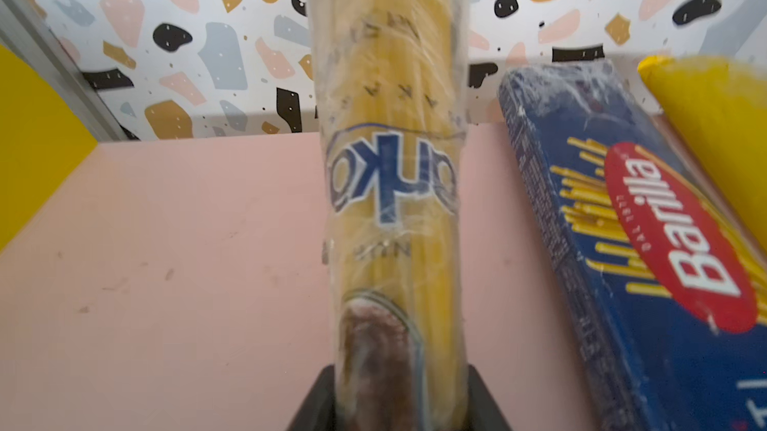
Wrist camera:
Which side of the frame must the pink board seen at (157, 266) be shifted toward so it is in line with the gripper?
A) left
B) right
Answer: B
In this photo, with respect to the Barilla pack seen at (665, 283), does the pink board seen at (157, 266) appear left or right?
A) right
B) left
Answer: B
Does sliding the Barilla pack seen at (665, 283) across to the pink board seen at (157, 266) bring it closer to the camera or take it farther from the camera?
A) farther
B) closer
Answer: A
